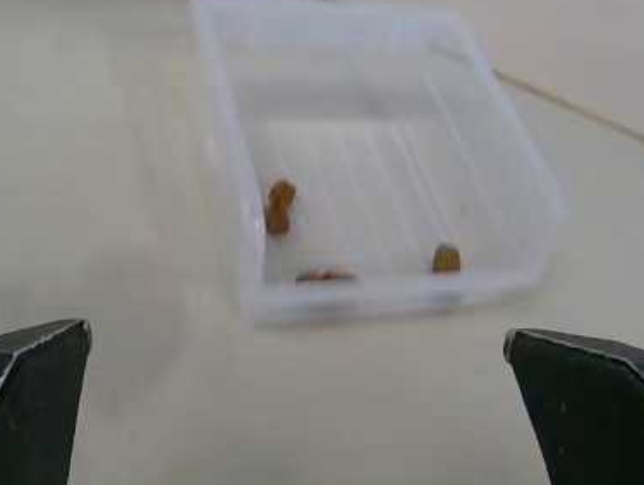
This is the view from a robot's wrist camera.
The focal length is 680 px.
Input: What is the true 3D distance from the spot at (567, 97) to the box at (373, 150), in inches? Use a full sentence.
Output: Measured point to point, the spot at (567, 97) and the box at (373, 150) are 4.6 in apart.
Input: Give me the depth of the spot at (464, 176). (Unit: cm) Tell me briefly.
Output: The spot at (464, 176) sits 28.4 cm from the camera.
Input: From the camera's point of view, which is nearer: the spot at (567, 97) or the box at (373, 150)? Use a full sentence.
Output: Between the spot at (567, 97) and the box at (373, 150), the lens is nearest to the box at (373, 150).
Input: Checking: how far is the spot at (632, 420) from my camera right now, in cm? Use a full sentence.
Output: The camera sees the spot at (632, 420) at a depth of 7.7 cm.
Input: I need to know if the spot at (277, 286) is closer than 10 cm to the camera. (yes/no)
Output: no
